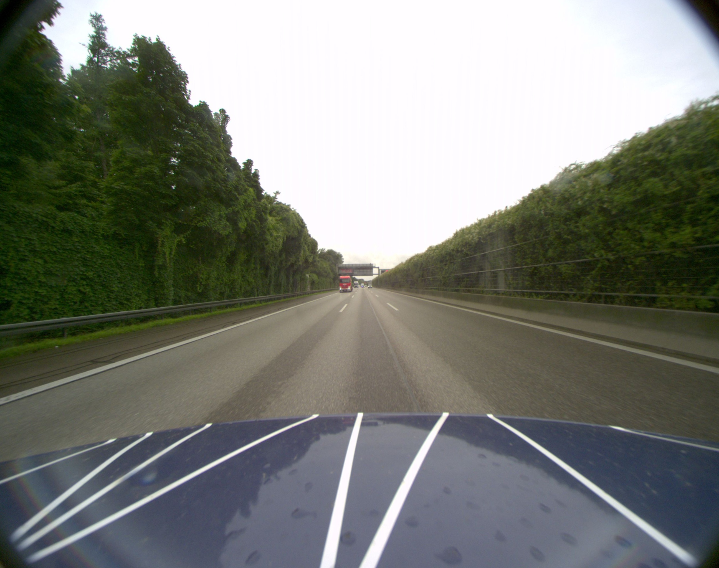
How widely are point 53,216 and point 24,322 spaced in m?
3.96

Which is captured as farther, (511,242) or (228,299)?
(228,299)

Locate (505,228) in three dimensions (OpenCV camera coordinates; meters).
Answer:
(6.42, -2.60, 11.19)

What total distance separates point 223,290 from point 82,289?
9.76 metres

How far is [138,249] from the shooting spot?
12.4m

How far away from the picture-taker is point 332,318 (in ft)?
42.1

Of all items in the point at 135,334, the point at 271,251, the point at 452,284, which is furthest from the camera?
the point at 271,251

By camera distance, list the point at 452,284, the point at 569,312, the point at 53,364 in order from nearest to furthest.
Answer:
1. the point at 53,364
2. the point at 569,312
3. the point at 452,284

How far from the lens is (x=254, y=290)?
25.4 meters

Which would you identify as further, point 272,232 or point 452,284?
point 272,232

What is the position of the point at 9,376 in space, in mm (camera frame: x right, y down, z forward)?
(-7337, 1867, 5278)

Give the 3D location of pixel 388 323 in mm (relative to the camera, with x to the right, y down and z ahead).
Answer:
(1136, 1515, 10499)

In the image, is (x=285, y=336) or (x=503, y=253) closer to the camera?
(x=285, y=336)

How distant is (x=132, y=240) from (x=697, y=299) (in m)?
18.8

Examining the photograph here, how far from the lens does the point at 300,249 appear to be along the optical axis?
3243 centimetres

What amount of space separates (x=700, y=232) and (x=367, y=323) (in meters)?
8.96

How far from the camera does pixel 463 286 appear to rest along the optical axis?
53.8 feet

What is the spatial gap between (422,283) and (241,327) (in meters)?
22.1

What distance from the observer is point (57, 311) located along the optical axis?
961cm

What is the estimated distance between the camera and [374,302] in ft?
72.1

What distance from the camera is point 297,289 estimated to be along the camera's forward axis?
41577mm

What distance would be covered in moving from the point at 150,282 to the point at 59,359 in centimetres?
779

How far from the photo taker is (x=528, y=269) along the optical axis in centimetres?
1017
